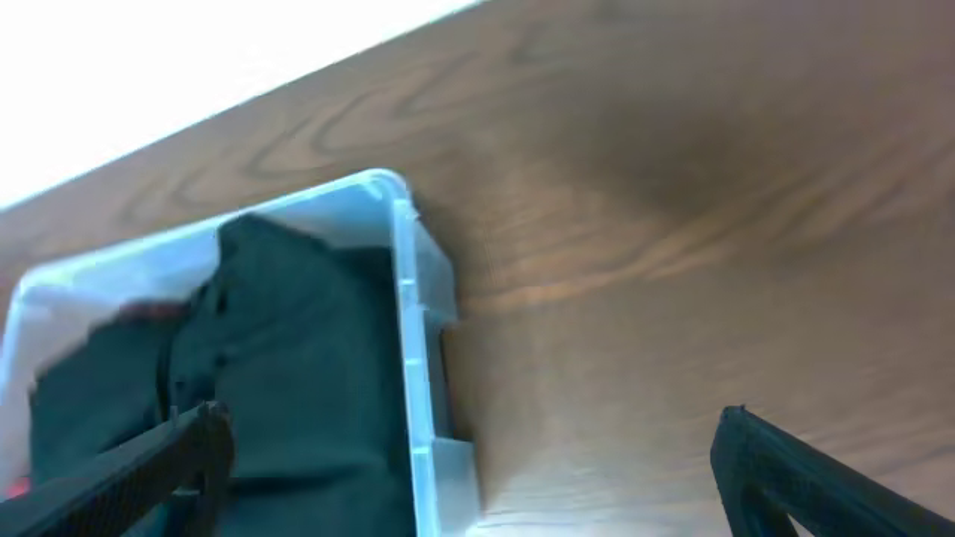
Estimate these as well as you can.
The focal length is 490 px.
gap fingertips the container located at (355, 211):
0.288 m.
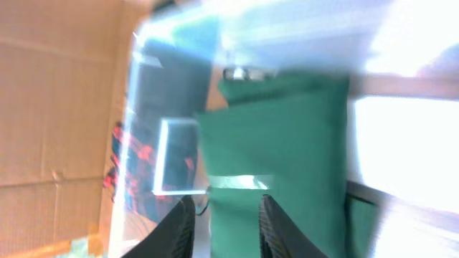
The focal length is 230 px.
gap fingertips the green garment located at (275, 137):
0.123 m.
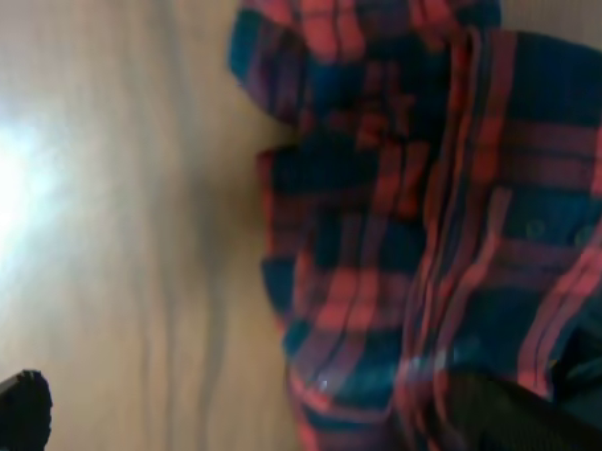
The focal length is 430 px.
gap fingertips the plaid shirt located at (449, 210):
0.148 m.
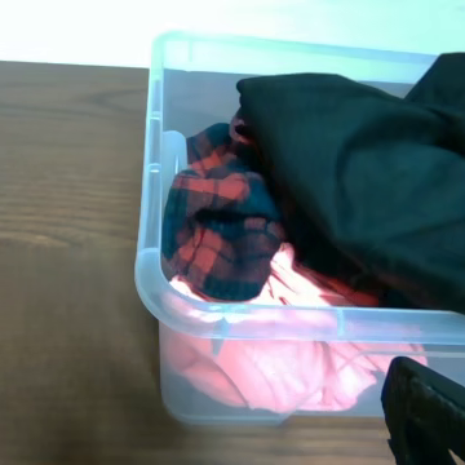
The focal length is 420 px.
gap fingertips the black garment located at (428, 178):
0.170 m.
